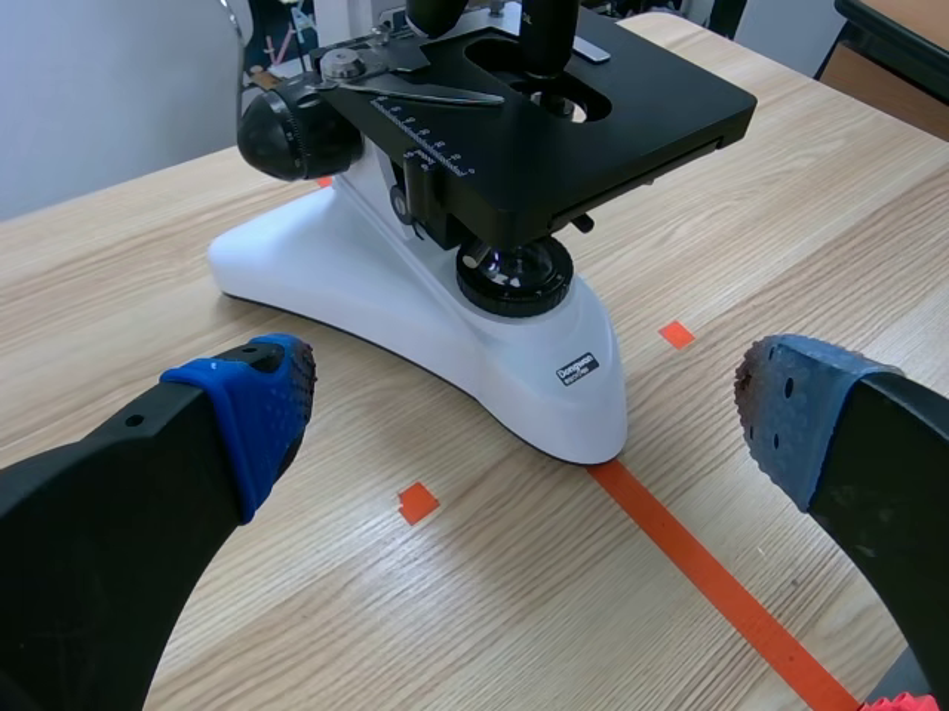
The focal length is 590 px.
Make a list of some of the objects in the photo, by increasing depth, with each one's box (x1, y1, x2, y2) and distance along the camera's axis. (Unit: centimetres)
orange tape: [587, 461, 860, 711]; 27.6 cm
orange tape: [399, 483, 439, 526]; 32.6 cm
orange tape: [660, 320, 694, 350]; 40.7 cm
brown chair: [819, 0, 949, 141]; 74.5 cm

